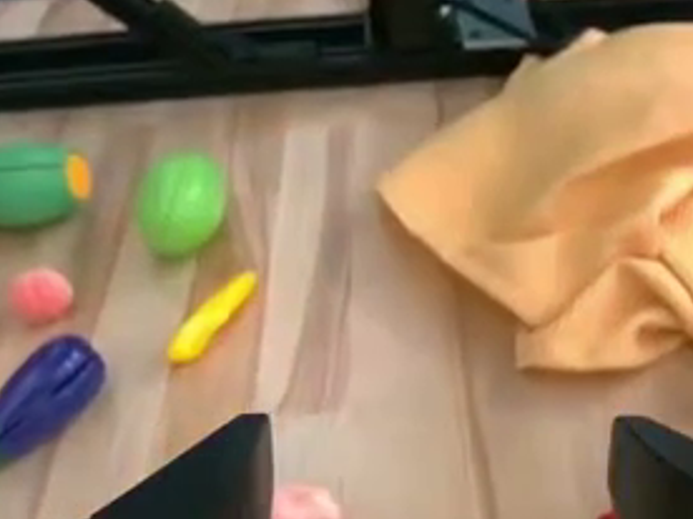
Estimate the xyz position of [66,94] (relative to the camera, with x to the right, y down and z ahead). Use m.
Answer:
(-0.191, -0.113, 0.574)

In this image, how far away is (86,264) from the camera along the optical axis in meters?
0.452

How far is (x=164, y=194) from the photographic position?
44.0cm

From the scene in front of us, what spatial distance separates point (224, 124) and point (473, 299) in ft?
0.746

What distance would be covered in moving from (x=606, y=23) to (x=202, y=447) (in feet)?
1.761

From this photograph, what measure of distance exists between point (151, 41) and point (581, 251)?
33.6cm

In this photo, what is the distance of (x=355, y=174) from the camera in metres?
0.488

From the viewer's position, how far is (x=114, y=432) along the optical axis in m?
0.364

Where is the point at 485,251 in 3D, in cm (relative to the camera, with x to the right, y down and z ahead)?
(6.6, -0.3, 38.5)

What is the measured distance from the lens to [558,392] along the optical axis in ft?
1.162

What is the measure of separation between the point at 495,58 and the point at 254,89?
0.163 metres

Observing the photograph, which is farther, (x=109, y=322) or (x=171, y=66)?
(x=171, y=66)

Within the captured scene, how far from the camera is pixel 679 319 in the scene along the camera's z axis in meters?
0.356

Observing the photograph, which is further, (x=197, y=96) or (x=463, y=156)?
(x=197, y=96)

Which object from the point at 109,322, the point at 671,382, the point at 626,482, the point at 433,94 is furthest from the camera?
the point at 433,94

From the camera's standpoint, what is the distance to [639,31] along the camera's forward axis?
1.558ft

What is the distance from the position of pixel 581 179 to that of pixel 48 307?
271mm

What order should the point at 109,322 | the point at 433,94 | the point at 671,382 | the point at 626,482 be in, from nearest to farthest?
the point at 626,482, the point at 671,382, the point at 109,322, the point at 433,94

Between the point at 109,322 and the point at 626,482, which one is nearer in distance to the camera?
the point at 626,482

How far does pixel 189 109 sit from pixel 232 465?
0.500m

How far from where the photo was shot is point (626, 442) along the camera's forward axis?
0.097 meters

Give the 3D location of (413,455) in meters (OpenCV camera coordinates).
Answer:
(0.028, 0.082, 0.338)

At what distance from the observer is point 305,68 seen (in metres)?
0.560
